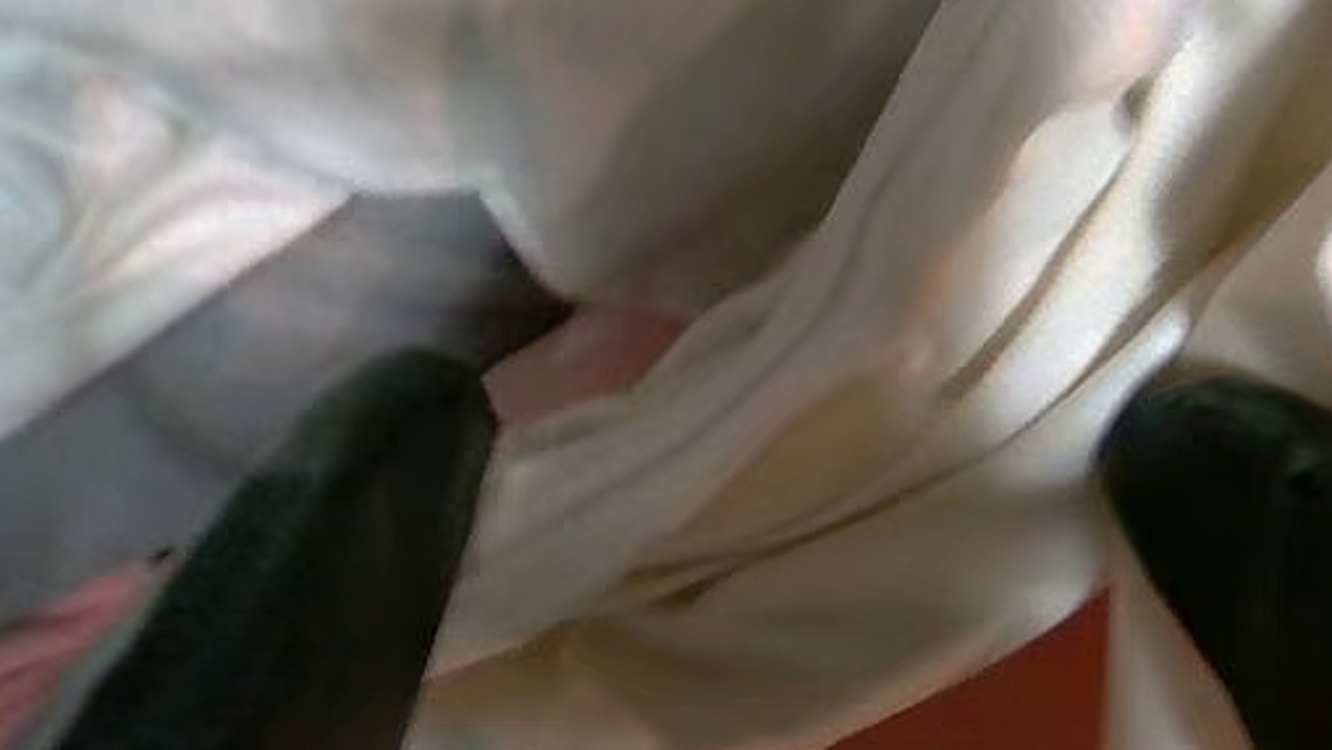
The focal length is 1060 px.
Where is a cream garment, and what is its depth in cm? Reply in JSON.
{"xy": [711, 583], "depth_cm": 10.8}
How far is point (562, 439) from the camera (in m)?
0.107
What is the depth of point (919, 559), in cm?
10.3
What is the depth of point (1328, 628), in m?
0.073
